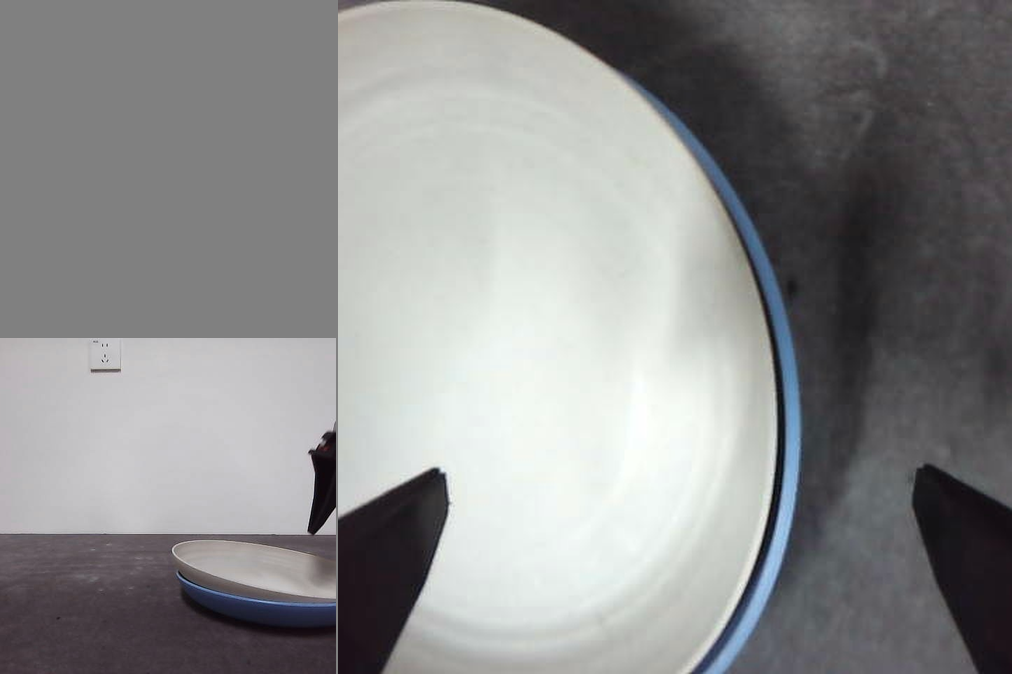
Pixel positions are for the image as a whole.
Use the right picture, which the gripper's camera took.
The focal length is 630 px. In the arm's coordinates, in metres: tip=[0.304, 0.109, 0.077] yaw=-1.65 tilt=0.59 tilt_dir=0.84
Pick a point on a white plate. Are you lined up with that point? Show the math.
White plate: pixel (503, 339)
Where the gripper would land: (746, 455)
Gap right in the image ≈ -0.083 m
Gap up in the image ≈ 0.025 m
Image right, in the arm's axes = (cos(yaw), sin(yaw)) = (cos(-1.65), sin(-1.65)) = (-0.079, -0.997)
Image up, in the arm's axes = (-sin(yaw), cos(yaw)) = (0.997, -0.079)
Move = gap right × image right + gap up × image up = -0.083 × (-0.079, -0.997) + 0.025 × (0.997, -0.079) = (0.031, 0.081) m
Goal = tip + move = (0.304, 0.109) + (0.031, 0.081) = (0.335, 0.190) m
Distance to move = √(0.031² + 0.081²) = 0.087 m
Lined up (within 0.02 m)? 0.087 ≥ 0.02, so no
